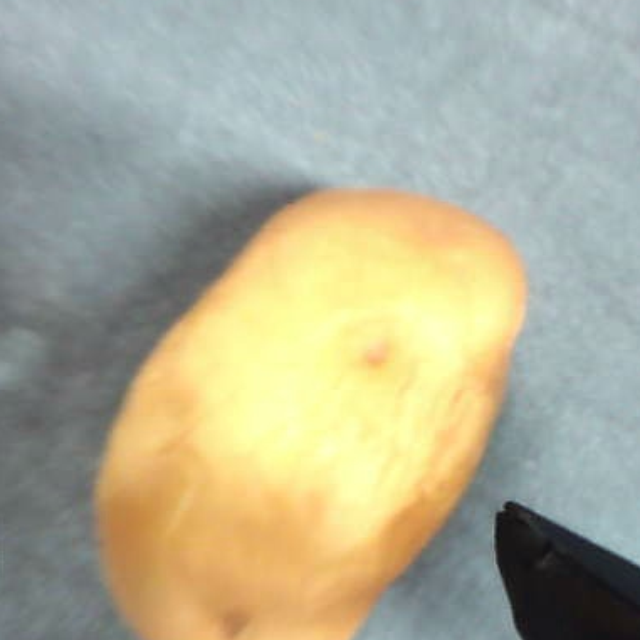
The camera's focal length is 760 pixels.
Query: Compute the displacement from the fingertips to the potato in the end-effector frame. Tell me briefly.
Result: 0.008 metres right, 0.021 metres up and 0.008 metres back.
